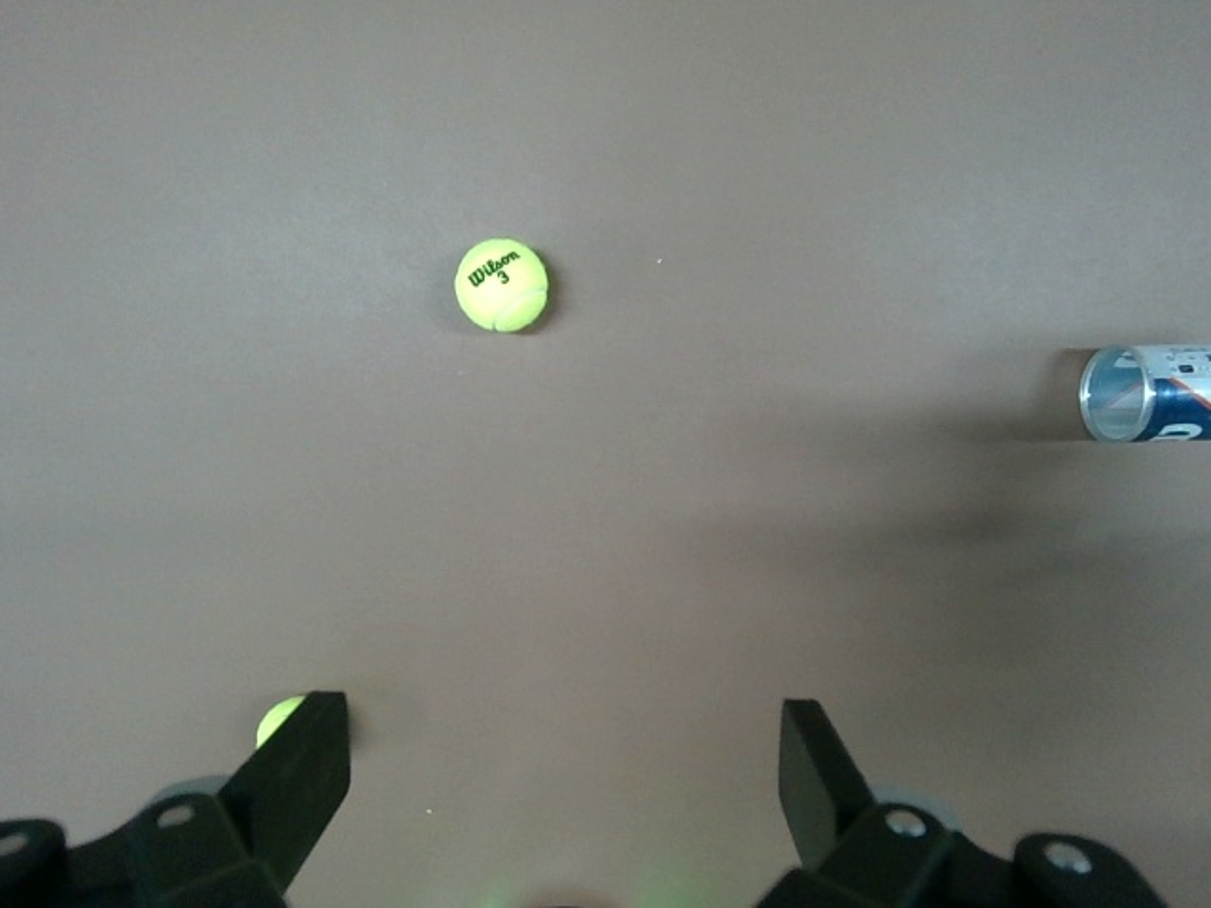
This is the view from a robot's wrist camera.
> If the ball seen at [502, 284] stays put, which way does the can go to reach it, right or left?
left
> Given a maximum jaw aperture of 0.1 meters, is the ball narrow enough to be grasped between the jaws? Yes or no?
Yes.
